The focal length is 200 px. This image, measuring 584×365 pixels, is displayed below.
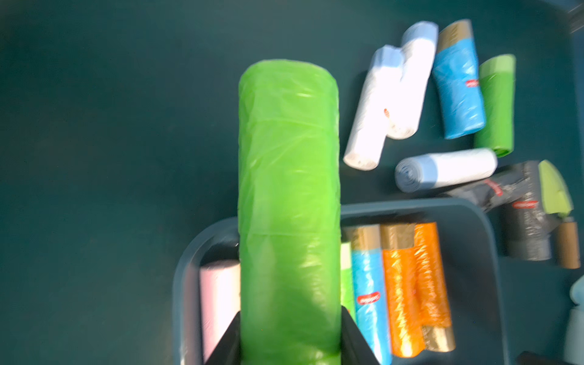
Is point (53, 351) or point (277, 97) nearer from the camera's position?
point (277, 97)

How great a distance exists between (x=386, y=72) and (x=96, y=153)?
0.336m

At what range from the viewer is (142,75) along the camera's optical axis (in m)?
0.224

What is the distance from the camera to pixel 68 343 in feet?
0.630

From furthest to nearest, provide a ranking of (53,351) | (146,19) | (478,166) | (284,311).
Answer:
(478,166) > (146,19) > (53,351) > (284,311)

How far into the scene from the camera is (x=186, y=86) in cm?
23.5

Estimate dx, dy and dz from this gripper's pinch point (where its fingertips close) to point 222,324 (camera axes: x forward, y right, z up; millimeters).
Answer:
(97, -62, -64)

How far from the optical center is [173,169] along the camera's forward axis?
0.226 m

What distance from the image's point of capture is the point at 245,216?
0.079 metres

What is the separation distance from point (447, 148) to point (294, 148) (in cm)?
35.7

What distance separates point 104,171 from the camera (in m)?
0.209

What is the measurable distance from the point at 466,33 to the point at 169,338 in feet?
1.703

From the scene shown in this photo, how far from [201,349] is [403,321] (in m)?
0.221

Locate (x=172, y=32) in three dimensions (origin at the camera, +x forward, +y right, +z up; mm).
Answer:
(235, -134, 176)

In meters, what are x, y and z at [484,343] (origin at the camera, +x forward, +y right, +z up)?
(0.250, 0.242, -0.171)

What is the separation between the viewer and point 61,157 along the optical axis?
20.1 cm

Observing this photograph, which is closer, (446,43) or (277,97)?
(277,97)

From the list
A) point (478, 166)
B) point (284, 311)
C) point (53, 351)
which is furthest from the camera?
point (478, 166)

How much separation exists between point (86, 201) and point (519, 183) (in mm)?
548

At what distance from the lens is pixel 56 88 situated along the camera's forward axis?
0.204m

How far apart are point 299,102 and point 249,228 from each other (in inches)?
1.94

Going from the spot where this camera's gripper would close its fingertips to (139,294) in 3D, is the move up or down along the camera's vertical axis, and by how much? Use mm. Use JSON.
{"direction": "down", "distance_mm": 45}

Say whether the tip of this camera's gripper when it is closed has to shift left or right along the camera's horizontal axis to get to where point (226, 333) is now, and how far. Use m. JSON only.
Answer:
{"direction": "left", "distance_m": 0.023}

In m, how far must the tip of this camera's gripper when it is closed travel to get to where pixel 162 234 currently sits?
0.183

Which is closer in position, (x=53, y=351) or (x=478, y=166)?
(x=53, y=351)

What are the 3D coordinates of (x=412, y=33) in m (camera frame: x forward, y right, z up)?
(0.280, 0.170, 0.207)

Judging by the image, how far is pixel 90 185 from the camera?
205 mm
